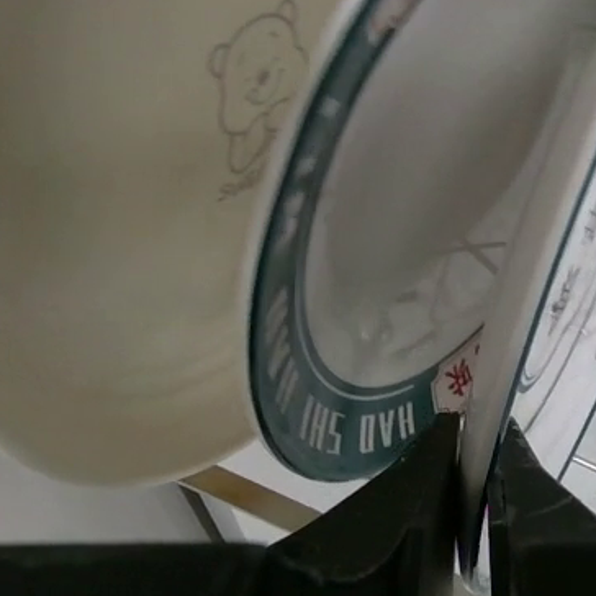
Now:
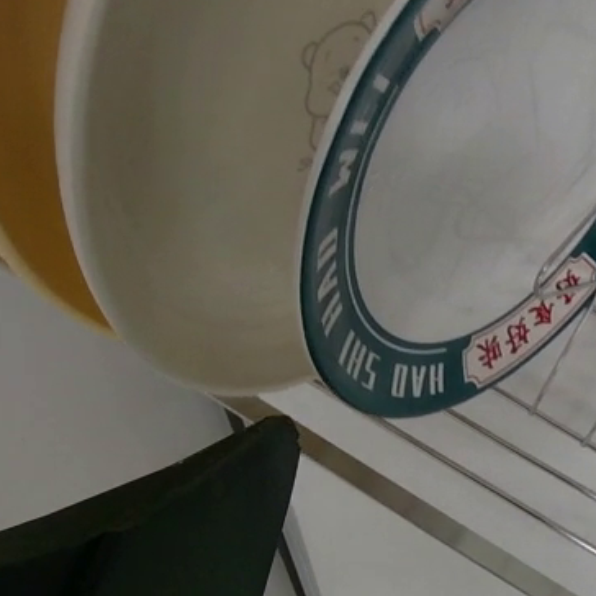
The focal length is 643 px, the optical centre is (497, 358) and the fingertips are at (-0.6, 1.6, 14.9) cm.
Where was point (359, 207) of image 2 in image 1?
[308, 254]
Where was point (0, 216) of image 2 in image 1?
out of view
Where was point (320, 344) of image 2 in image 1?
[275, 425]
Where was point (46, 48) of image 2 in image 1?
out of view
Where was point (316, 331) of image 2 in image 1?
[271, 412]
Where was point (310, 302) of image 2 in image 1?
[262, 383]
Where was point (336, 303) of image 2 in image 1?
[290, 372]
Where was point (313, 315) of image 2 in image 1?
[266, 396]
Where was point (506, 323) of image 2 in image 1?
[474, 343]
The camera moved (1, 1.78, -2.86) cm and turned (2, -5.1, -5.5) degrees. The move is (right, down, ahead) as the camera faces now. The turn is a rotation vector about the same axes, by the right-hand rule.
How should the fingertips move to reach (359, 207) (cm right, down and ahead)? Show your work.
Same point in image 1: (308, 254)
Lens distortion: small
Corrected for the turn = (308, 254) rotated by (-2, 5.1, 5.5) degrees = (379, 264)
Shift in y = 264 − 207 = 57 px
Pixels from centre = 264 − 358 = -94 px
Depth = (focal length × move down − pixels from centre × move ahead) ÷ shift = (643 × 1.78 − (-94) × (-2.86)) ÷ 57 = (1144.54 − 268.84) ÷ 57 = 875.7 ÷ 57 = 15.4 cm
Right of the camera = (x − centre x) × depth ÷ focal length = (359 − 497) × 15.4 ÷ 643 = -3.3 cm
Down from the camera = (y − centre y) × depth ÷ focal length = (207 − 358) × 15.4 ÷ 643 = -3.6 cm
From the fingertips = (right, down, depth) − fingertips = (-3.3, -3.6, 15.4) − (-0.6, 1.6, 14.9) = (-2.7, -5.2, 0.5) cm
Would closing now pinch that exact spot? no
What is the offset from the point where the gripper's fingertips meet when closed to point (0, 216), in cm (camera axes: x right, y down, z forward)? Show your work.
Same point in image 1: out of view, so can't triangulate
Estimated depth ≈ 14.2 cm
Right of the camera = (x − centre x) × depth ÷ focal length = (0 − 497) × 14.2 ÷ 643 = -11.0 cm
Down from the camera = (y − centre y) × depth ÷ focal length = (216 − 358) × 14.2 ÷ 643 = -3.1 cm
From the fingertips = (right, down, depth) − fingertips = (-11.0, -3.1, 14.2) − (-0.6, 1.6, 14.9) = (-10.4, -4.7, -0.7) cm
Would closing now pinch that exact spot? no
